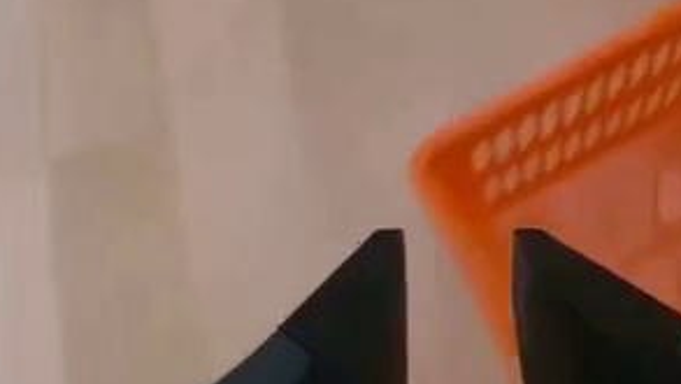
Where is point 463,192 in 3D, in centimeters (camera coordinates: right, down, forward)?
(3.7, 0.0, 22.4)

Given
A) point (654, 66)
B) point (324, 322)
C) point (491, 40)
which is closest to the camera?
point (324, 322)

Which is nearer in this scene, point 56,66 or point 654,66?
point 654,66

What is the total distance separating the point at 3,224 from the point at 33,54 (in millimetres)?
67

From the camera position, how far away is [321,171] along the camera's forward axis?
259 mm

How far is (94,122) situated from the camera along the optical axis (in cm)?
28.3

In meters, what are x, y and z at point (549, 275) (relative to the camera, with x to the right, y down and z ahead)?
(0.025, 0.010, 0.090)

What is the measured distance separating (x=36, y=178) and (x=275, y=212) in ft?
0.30

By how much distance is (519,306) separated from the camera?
103mm

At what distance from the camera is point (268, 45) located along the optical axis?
0.28m

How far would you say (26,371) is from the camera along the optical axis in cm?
26.1

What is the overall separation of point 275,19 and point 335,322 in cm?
21.9

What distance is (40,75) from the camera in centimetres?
29.4

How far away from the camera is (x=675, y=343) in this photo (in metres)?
0.07

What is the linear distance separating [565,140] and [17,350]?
0.635 ft

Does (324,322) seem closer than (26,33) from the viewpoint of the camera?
Yes

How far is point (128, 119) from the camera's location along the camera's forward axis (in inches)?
11.05

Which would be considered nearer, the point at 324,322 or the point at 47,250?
the point at 324,322

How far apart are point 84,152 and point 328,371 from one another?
23.5 cm

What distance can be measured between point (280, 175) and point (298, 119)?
2.1 cm

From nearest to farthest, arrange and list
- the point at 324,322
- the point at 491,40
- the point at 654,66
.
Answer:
the point at 324,322 → the point at 654,66 → the point at 491,40

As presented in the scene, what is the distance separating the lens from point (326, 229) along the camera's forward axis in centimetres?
25.3

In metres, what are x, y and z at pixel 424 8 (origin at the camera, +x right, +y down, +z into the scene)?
(0.031, -0.067, 0.268)
